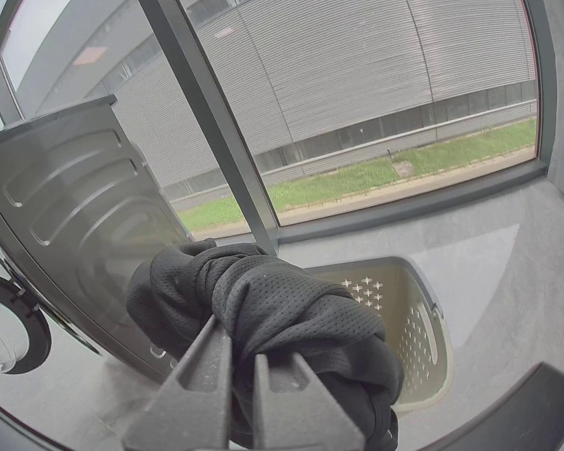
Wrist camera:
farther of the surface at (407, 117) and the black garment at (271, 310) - The surface at (407, 117).
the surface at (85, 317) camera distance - 28.8 cm.
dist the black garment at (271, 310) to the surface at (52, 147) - 47.5 cm.
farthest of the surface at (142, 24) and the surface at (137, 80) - The surface at (137, 80).
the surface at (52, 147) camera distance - 24.1 cm.
